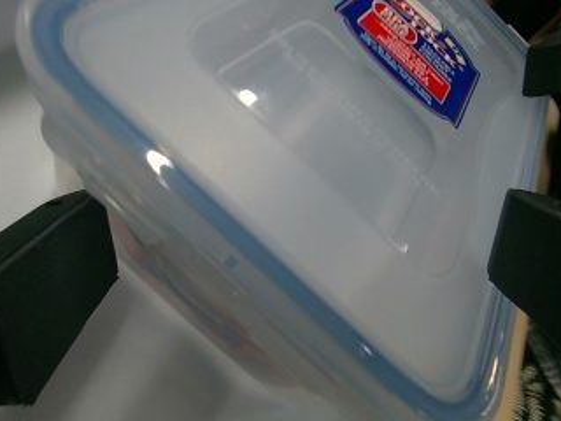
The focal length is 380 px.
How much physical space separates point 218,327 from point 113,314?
3.2cm

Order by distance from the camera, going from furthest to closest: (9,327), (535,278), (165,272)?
(165,272), (535,278), (9,327)

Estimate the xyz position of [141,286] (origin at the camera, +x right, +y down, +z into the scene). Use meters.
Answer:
(-0.045, 0.025, 0.121)

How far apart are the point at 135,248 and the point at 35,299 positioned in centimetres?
3.8

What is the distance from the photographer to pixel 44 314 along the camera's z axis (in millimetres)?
64

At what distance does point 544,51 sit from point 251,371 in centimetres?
15.8

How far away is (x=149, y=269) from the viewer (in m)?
0.118

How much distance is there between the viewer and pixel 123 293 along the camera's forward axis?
117 mm

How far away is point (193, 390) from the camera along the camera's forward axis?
116 mm

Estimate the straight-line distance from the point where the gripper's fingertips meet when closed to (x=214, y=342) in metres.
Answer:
0.049

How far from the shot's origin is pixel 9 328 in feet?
0.184

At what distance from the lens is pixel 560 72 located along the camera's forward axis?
0.147 m

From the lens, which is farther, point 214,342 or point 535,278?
point 214,342

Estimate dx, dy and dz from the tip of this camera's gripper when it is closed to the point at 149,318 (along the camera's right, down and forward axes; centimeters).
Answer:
(-5.0, 2.7, 0.5)

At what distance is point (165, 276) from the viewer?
117 mm

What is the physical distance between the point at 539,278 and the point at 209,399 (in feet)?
0.313

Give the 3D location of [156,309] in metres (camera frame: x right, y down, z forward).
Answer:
(-0.039, 0.032, 0.120)

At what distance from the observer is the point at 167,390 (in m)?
0.112

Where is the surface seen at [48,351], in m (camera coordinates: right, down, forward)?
(-0.041, 0.025, 0.065)

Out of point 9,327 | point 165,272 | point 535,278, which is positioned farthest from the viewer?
point 165,272

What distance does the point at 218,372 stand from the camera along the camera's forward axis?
0.121 m

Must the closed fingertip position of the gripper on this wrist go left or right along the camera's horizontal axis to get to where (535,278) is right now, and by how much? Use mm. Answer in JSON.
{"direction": "right", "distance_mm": 47}

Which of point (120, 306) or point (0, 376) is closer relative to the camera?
point (0, 376)

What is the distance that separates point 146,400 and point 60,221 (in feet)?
0.219

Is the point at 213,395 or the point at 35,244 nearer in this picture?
the point at 35,244

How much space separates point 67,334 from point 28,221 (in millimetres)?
22
